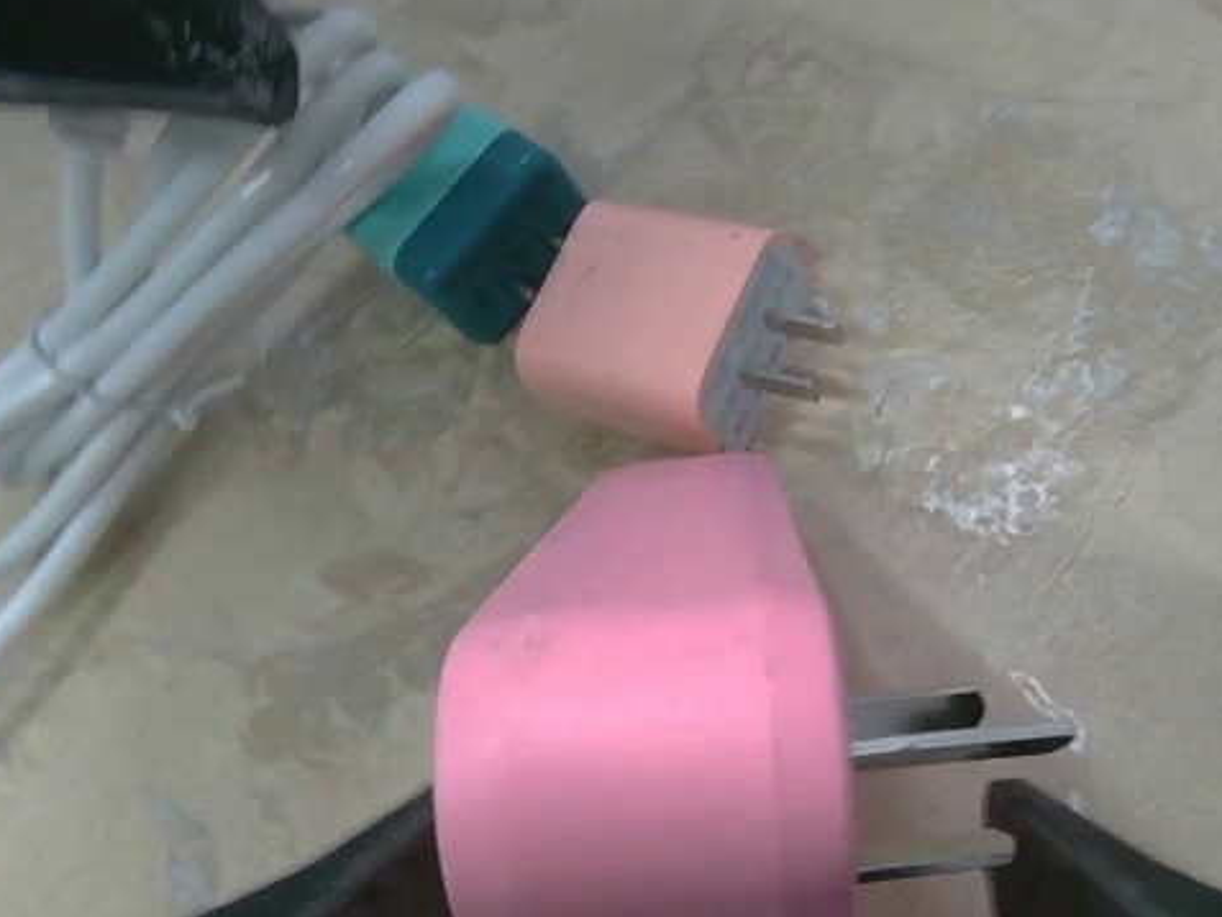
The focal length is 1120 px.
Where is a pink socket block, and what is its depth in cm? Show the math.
Pixel: (646, 774)
Opposite edges: (439, 831), (854, 831)
Size in the image = 854 - 439 = 415 px
True size ≈ 3.5 cm
Distance from the camera = focal length × true size / size in the image = 1120 × 3.5 / 415 = 9.4 cm
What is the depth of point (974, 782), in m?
0.18
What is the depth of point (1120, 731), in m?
0.18
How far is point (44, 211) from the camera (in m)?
0.33
